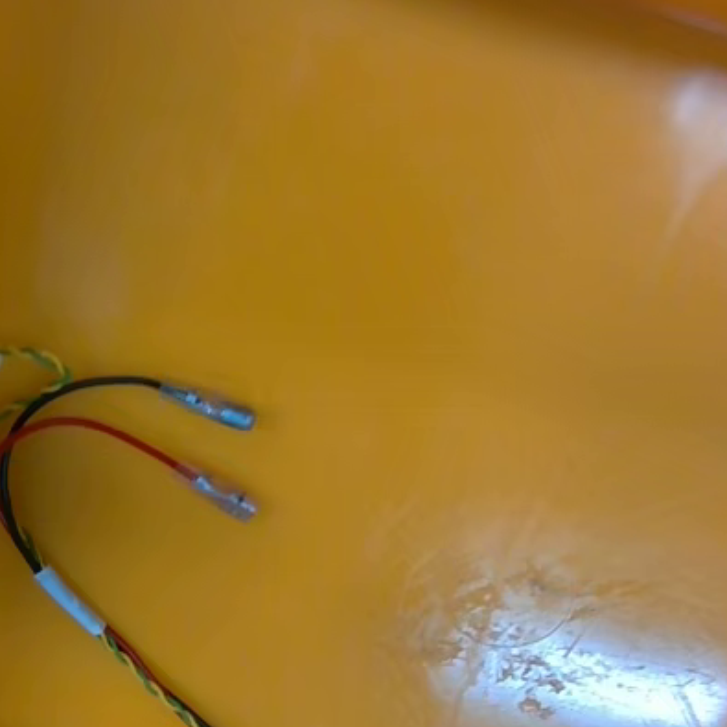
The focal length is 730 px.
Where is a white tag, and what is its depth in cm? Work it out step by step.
Pixel: (48, 580)
Edge pixels: (40, 572), (102, 633)
Size in pixels = √((102 − 40)² + (633 − 572)²) = 87 px
True size ≈ 2.4 cm
Distance = focal length × true size ÷ size in pixels = 730 × 2.4 ÷ 87 = 20.1 cm
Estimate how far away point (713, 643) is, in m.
0.191
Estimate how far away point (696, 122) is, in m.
0.138
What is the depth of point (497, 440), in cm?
16.9
